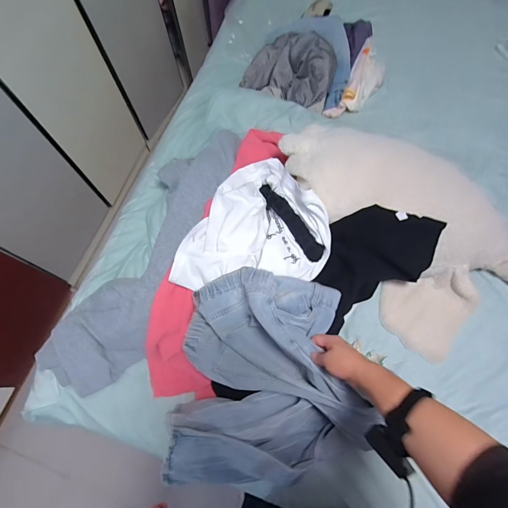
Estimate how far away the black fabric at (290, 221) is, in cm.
81.2
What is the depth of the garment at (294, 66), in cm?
106.7
